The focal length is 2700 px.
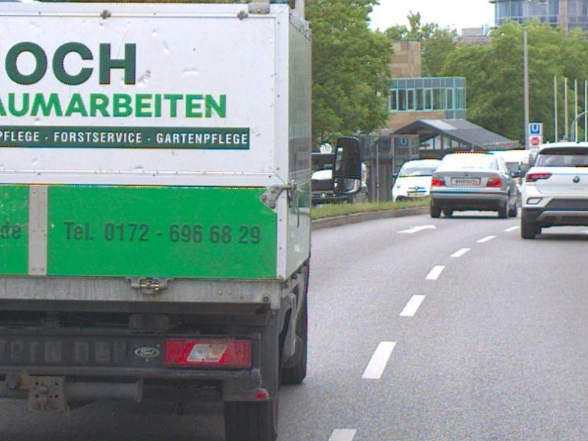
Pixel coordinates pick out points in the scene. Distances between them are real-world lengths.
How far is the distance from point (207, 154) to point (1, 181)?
0.87 metres

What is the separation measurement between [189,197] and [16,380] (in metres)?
1.17

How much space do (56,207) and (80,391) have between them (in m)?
0.93

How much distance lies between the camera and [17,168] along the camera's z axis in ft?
36.8

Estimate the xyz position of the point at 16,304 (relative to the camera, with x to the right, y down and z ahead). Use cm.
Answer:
(-116, 35, 1126)

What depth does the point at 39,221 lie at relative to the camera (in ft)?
36.9

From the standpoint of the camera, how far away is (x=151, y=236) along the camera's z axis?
36.7 ft

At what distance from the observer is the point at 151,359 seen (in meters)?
11.6

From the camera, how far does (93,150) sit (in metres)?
11.2

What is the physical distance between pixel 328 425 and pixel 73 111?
3.69 metres

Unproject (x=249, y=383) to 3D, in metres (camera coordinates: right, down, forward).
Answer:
(-0.19, 0.70, 11.63)

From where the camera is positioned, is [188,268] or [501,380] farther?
[501,380]

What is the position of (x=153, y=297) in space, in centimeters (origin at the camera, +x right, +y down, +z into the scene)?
(-59, 32, 1124)

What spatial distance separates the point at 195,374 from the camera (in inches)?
458

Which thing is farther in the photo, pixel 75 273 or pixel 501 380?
pixel 501 380

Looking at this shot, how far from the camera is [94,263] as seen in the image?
1122 centimetres

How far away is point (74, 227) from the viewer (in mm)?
11218

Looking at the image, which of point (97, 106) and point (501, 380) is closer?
point (97, 106)

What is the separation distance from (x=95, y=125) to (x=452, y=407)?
15.8ft

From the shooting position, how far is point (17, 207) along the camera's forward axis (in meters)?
11.2

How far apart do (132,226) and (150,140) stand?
37cm
